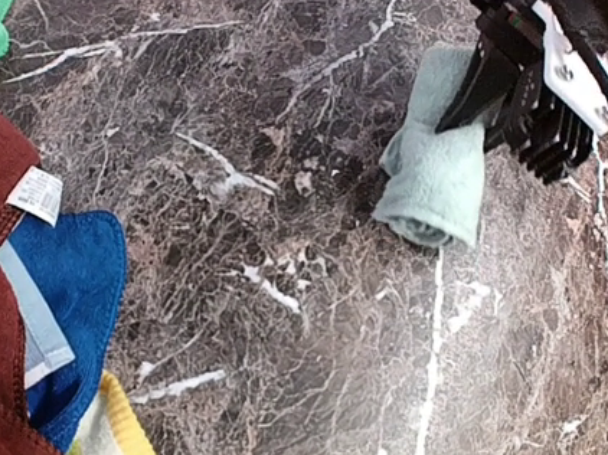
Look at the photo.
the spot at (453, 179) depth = 11 in.
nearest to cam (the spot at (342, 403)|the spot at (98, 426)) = The spot at (98, 426).
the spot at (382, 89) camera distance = 14 in.
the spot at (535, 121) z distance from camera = 8 in.
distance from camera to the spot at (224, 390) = 10 in.
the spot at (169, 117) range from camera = 12 in.
